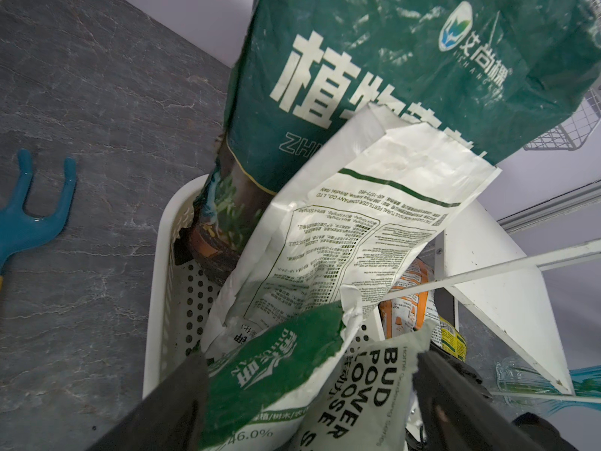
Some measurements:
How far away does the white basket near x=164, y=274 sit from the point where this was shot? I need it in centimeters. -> 20.9 cm
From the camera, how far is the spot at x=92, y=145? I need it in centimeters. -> 29.4 cm
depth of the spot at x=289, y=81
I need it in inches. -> 4.4 in
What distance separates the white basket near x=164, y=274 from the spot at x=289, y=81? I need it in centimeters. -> 17.2 cm
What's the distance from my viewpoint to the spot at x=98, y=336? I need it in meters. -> 0.240 m
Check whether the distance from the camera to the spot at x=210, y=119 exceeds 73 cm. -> no
